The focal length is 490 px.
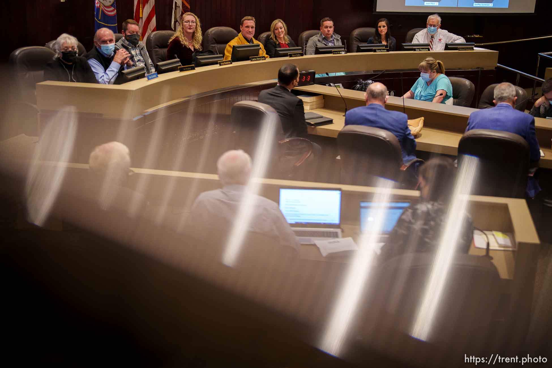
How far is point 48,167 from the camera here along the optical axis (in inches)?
100.0

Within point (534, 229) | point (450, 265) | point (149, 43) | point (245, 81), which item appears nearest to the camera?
point (450, 265)

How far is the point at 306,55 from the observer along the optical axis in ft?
18.5

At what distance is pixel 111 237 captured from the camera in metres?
1.99

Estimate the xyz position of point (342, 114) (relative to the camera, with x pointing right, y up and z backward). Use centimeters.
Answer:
(58, 61, -434)

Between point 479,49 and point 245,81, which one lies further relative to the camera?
point 479,49

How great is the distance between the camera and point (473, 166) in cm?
302

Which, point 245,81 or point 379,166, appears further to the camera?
point 245,81

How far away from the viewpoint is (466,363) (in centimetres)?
192

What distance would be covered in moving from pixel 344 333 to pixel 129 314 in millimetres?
878

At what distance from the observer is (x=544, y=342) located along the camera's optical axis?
2.44m

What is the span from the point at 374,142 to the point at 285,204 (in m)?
0.77

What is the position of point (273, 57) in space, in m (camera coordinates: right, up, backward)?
(-0.02, 1.32, -5.11)

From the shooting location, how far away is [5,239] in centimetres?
185

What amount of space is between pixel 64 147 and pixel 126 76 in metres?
0.61

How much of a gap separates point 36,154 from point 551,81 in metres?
4.09

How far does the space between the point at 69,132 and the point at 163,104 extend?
0.73 m

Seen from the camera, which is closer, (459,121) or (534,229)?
(534,229)

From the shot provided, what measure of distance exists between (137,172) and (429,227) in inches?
57.2

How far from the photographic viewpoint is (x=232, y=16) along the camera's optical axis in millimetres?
7426

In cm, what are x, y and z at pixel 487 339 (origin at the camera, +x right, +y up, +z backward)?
(83, -61, -192)

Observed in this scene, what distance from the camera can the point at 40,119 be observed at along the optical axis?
9.71 ft

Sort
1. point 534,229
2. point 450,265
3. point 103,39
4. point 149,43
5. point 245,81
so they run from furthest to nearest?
1. point 149,43
2. point 245,81
3. point 103,39
4. point 534,229
5. point 450,265
